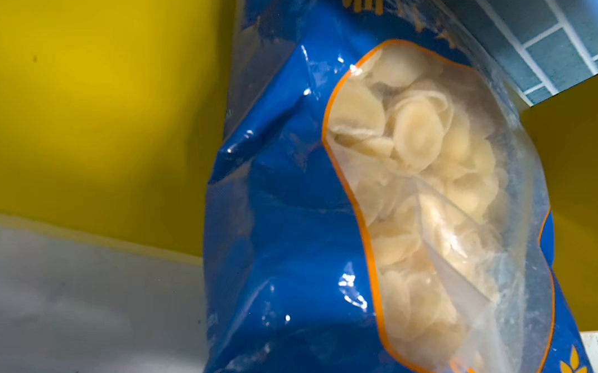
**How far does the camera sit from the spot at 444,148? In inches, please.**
about 4.8 in

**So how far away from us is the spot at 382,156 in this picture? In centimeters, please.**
about 10.7 cm

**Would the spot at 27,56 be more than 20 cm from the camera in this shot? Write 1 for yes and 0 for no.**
0

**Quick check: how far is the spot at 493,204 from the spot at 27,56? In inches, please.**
about 5.8 in

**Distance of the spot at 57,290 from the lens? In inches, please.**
about 4.6 in

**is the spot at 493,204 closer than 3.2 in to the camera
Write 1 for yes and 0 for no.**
0

